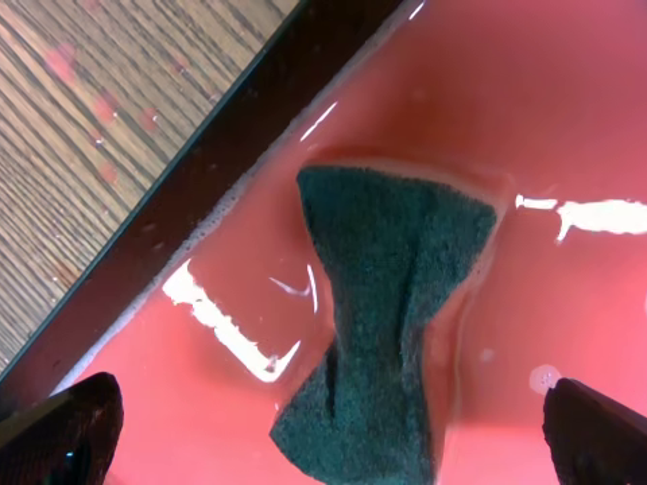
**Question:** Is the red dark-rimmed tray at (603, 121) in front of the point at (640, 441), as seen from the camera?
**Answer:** No.

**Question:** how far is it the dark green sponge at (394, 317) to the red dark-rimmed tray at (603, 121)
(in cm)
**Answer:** 7.3 cm.

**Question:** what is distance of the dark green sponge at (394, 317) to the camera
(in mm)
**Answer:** 106 mm.

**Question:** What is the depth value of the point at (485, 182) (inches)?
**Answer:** 4.7 in.

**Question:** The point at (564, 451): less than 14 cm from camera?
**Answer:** Yes.

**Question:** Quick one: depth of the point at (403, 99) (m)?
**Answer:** 0.119 m.

